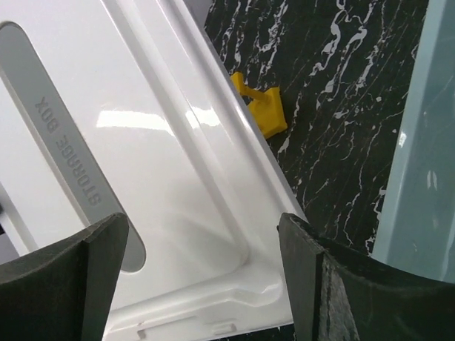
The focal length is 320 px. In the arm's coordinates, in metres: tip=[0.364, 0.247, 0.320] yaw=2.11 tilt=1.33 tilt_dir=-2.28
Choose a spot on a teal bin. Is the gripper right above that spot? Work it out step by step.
Teal bin: pixel (454, 230)
Where the gripper would land: (235, 223)
Error right in the picture ≈ 0.027 m
Error up in the picture ≈ 0.013 m, after correcting for the viewing angle (in raw pixels, the point is below the landing spot)
Picture right, in the arm's axes = (cos(yaw), sin(yaw)) = (cos(2.11), sin(2.11)) = (-0.513, 0.858)
Picture up, in the arm's axes = (-sin(yaw), cos(yaw)) = (-0.858, -0.513)
Move = error right × picture right + error up × picture up = 0.027 × (-0.513, 0.858) + 0.013 × (-0.858, -0.513) = (-0.025, 0.016) m
Target = tip + move = (0.364, 0.247) + (-0.025, 0.016) = (0.339, 0.263) m
Distance to move = √((-0.025)² + 0.016²) = 0.030 m
Lined up (within 0.02 m)? 0.030 ≥ 0.02, so no
